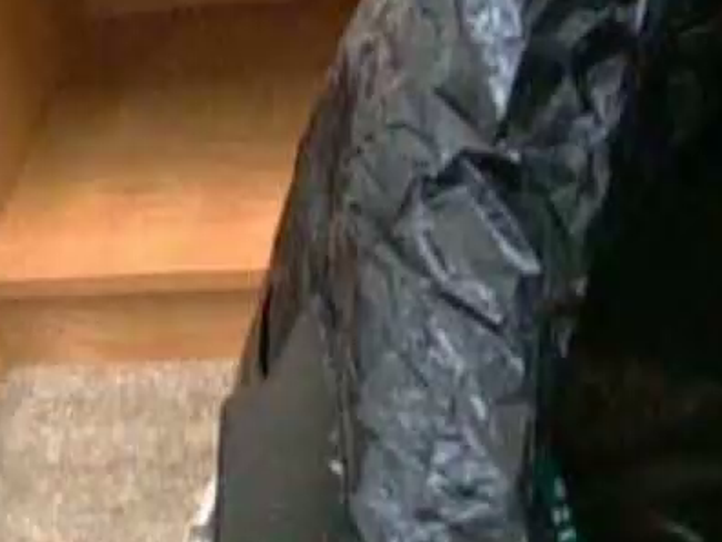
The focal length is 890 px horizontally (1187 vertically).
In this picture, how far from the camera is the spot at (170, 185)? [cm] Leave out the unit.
65.4
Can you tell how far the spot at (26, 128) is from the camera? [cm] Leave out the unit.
68.4
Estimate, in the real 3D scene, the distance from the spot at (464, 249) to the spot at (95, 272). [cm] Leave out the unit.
52.8
